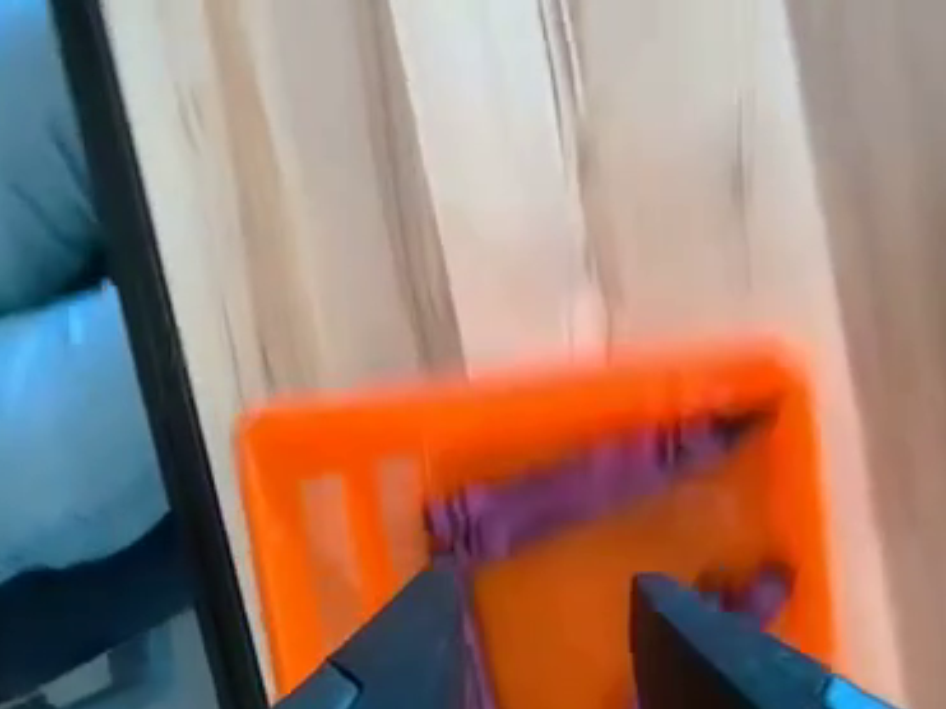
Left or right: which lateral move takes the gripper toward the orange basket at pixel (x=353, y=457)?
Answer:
Left.
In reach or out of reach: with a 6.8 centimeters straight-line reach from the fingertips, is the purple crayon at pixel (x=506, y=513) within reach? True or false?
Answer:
False.
